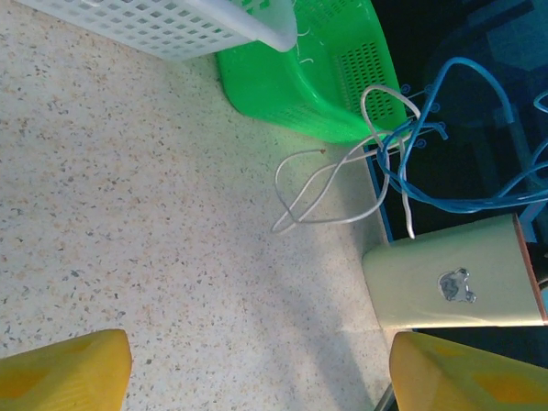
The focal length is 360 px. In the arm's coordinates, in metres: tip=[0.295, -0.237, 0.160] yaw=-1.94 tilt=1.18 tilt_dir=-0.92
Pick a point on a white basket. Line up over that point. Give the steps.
White basket: at (172, 29)
Spot straight below the gripper: (26, 363)
Gap right in the image ≈ 0.013 m
Gap up in the image ≈ 0.210 m
Image right, in the arm's axes = (cos(yaw), sin(yaw)) = (cos(-1.94), sin(-1.94)) = (-0.361, -0.933)
Image up, in the arm's axes = (-sin(yaw), cos(yaw)) = (0.933, -0.361)
Move = gap right × image right + gap up × image up = 0.013 × (-0.361, -0.933) + 0.210 × (0.933, -0.361) = (0.191, -0.088) m
Target = tip + move = (0.295, -0.237) + (0.191, -0.088) = (0.486, -0.325) m
Distance to move = √(0.191² + (-0.088)²) = 0.210 m
Already lined up (within 0.02 m)? 0.210 ≥ 0.02, so no
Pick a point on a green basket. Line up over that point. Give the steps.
Green basket: at (304, 89)
Spot straight below the gripper: (26, 363)
Gap right in the image ≈ 0.119 m
Gap up in the image ≈ 0.214 m
Image right, in the arm's axes = (cos(yaw), sin(yaw)) = (cos(-1.94), sin(-1.94)) = (-0.361, -0.933)
Image up, in the arm's axes = (-sin(yaw), cos(yaw)) = (0.933, -0.361)
Move = gap right × image right + gap up × image up = 0.119 × (-0.361, -0.933) + 0.214 × (0.933, -0.361) = (0.157, -0.188) m
Target = tip + move = (0.295, -0.237) + (0.157, -0.188) = (0.452, -0.425) m
Distance to move = √(0.157² + (-0.188)²) = 0.245 m
Already lined up (within 0.02 m)? 0.245 ≥ 0.02, so no
